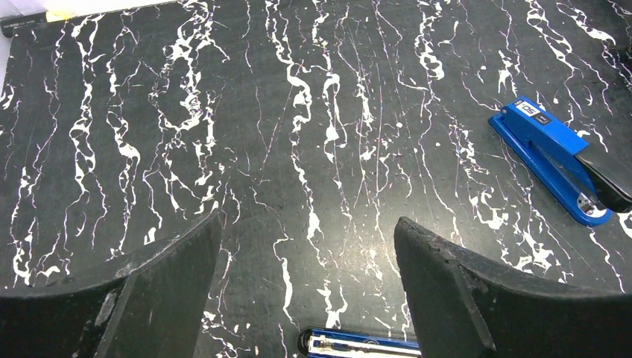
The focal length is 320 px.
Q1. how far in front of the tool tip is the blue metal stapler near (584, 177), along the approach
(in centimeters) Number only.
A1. 11.5

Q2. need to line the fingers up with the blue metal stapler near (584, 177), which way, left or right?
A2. right

